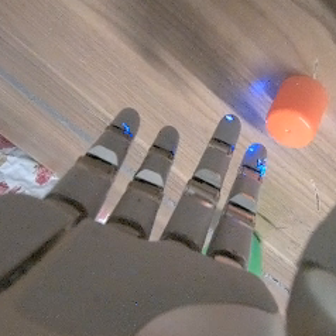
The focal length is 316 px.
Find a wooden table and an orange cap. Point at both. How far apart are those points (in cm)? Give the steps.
Wooden table: pixel (109, 2), depth ~ 19.0 cm
Orange cap: pixel (294, 109), depth ~ 15.1 cm
Gap across the image ~ 12.1 cm
Depth gap = 19.0 - 15.1 = 3.9 cm
Straight-line distance = sqrt(gap across the image**2 + depth gap**2) = sqrt(12.1**2 + 3.9**2) = 12.7 cm
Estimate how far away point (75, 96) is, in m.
0.305
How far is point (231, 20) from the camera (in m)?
0.158
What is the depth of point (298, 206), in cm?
25.6
